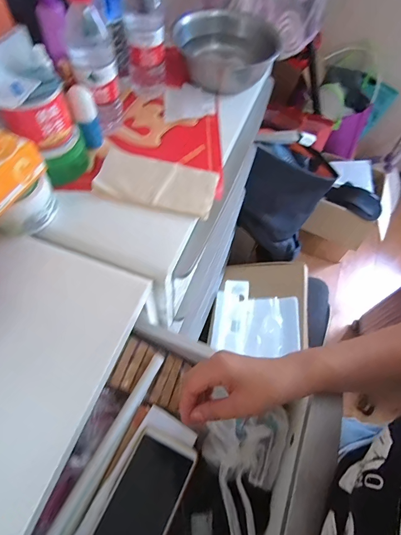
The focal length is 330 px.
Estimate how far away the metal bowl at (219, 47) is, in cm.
64.7
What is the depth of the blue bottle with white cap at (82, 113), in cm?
50.5
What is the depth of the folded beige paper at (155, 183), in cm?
50.8
